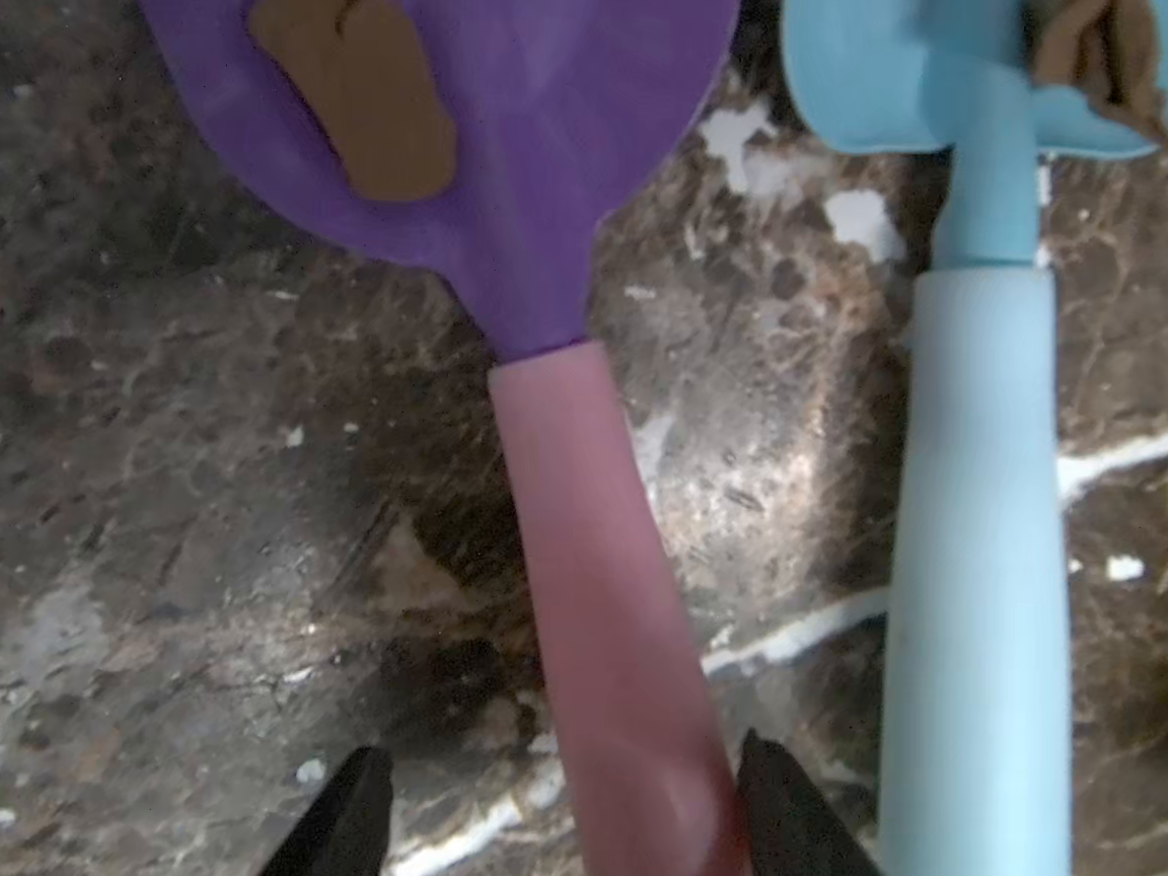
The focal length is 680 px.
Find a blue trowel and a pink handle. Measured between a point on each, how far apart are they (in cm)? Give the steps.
Blue trowel: at (979, 531), depth ≈ 9.6 cm
Pink handle: at (598, 555), depth ≈ 8.6 cm
Gap across the image ≈ 5.4 cm
Depth gap = 9.6 − 8.6 = 1.0 cm
Distance = √(gap across the image² + depth gap²) = √(5.4² + 1.0²) = 5.5 cm
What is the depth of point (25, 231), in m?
0.093
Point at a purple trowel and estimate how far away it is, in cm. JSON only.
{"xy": [580, 111], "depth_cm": 9.3}
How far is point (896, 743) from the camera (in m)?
0.103
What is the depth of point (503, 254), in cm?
9.1
